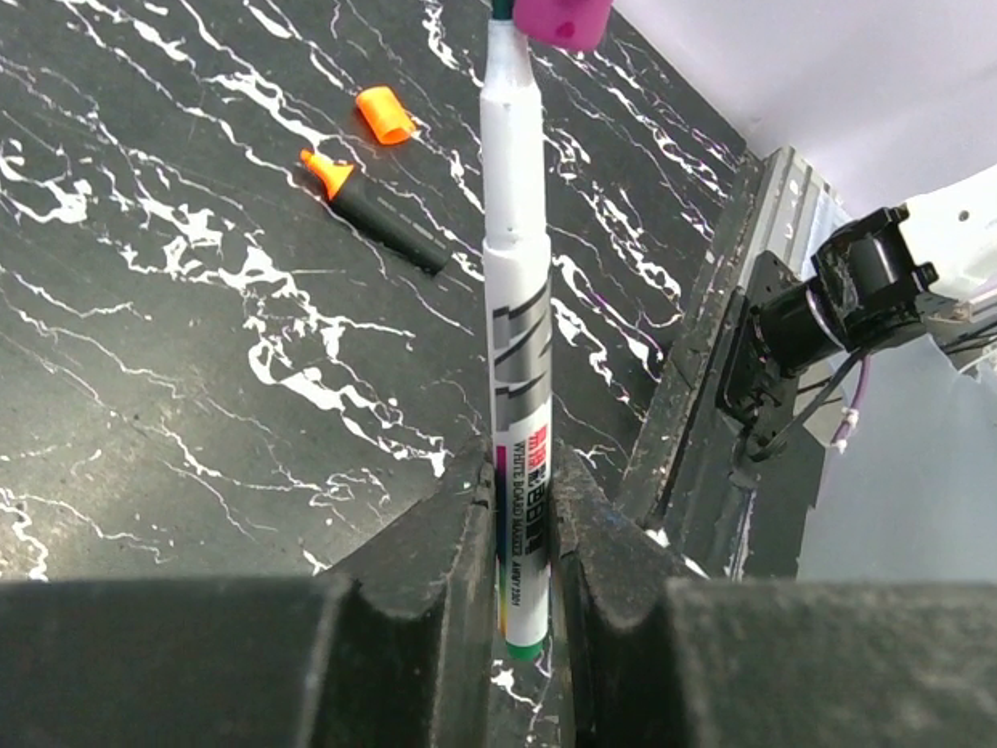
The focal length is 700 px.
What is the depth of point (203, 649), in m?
0.03
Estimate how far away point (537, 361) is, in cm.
10.5
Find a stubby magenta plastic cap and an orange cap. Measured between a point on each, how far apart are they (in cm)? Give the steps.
Stubby magenta plastic cap: pixel (562, 8), depth: about 8.1 cm
Orange cap: pixel (387, 117), depth: about 42.5 cm
Difference in the image plane: about 14.6 cm
Depth difference = 42.5 - 8.1 = 34.4 cm
Total distance = sqrt(difference in the image plane^2 + depth difference^2) = sqrt(14.6^2 + 34.4^2) = 37.4 cm
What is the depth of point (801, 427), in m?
0.56
